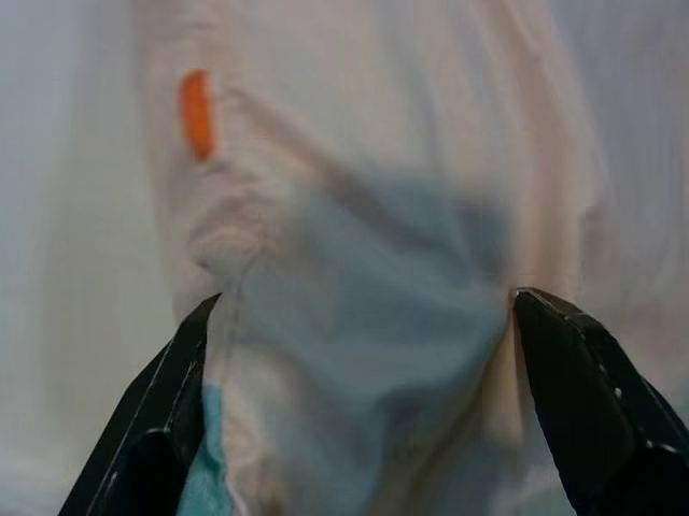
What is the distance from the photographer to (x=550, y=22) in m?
0.108

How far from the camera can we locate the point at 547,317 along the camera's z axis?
0.088 meters

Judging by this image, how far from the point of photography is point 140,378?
7.3 cm

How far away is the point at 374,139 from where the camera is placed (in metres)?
0.094

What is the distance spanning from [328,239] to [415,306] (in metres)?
0.023

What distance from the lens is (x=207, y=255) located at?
96mm

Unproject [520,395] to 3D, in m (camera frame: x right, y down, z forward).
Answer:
(0.040, 0.032, 0.102)

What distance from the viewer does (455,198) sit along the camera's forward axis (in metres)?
0.097

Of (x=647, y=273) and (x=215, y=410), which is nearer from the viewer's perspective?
(x=215, y=410)

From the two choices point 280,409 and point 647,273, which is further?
point 647,273

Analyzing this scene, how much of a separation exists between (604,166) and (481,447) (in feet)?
0.244

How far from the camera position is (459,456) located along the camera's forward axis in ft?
0.327

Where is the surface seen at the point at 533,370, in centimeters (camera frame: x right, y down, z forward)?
(3.9, 2.4, 9.4)

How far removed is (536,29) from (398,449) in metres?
0.103

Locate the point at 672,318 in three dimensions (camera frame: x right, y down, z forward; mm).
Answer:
(88, 16, 120)

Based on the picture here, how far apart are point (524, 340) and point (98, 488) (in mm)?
83

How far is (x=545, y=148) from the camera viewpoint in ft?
0.342

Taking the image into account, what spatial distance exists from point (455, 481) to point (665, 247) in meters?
0.080

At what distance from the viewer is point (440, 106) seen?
0.098 metres

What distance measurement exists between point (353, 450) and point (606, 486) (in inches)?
1.69
